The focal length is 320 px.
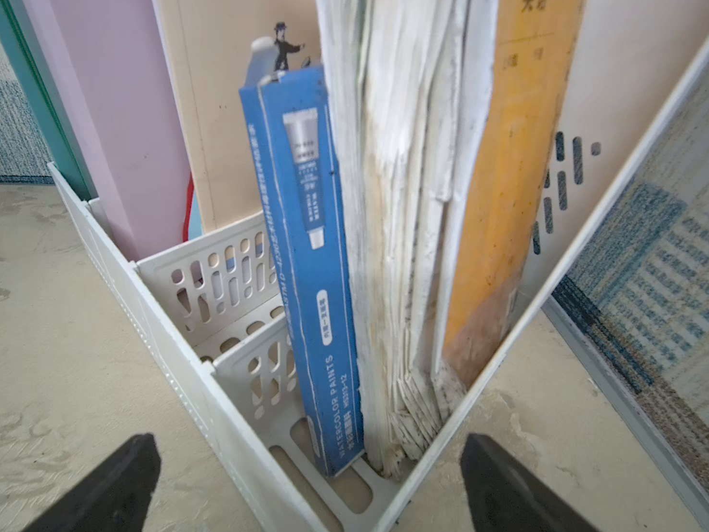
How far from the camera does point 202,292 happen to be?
21.0cm

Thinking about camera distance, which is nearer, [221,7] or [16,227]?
[221,7]

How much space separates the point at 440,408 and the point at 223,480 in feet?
0.42

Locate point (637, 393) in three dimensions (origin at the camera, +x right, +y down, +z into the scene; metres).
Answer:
(0.237, 0.102, 0.313)

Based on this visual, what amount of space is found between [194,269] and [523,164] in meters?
0.20

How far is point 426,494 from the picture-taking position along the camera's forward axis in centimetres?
19.2

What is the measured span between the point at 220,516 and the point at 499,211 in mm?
208

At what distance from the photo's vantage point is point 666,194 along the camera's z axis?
299 millimetres

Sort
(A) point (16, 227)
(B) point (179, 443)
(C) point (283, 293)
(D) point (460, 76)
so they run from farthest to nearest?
(A) point (16, 227) → (B) point (179, 443) → (C) point (283, 293) → (D) point (460, 76)

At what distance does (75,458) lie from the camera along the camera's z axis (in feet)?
0.55

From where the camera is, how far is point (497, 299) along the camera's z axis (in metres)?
0.22

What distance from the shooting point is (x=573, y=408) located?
254 mm

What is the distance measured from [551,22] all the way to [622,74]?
94 mm

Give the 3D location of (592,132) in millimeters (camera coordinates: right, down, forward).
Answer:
(149, -79, 233)

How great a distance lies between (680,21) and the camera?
0.19 meters

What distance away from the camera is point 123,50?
6.24 inches

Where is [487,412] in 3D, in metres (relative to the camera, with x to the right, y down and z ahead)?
(0.090, 0.095, 0.239)

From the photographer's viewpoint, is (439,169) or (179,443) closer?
(439,169)

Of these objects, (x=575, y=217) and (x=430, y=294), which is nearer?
(x=430, y=294)

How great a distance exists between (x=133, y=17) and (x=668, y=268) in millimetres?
407

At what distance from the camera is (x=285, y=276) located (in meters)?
0.13

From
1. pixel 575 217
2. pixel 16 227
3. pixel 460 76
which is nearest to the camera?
pixel 460 76

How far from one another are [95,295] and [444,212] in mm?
295
